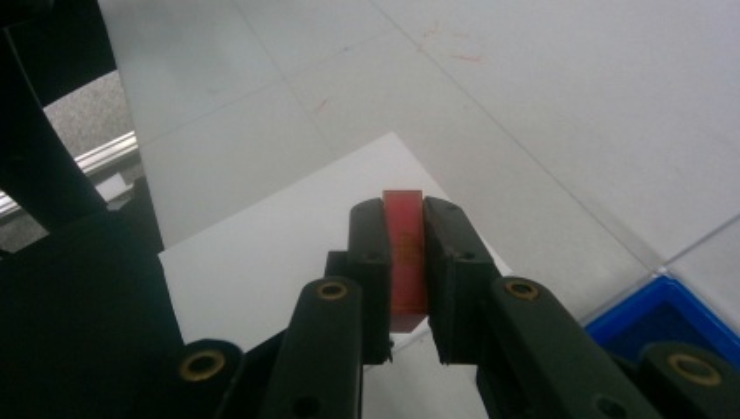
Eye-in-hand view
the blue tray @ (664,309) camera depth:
14.6 cm
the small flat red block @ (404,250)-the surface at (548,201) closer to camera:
The small flat red block @ (404,250)
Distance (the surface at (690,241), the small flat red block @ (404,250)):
15.9 cm
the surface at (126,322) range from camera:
18.6 cm
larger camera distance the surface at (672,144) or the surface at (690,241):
The surface at (672,144)
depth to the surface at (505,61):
24.6 cm
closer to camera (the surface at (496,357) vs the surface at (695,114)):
The surface at (496,357)
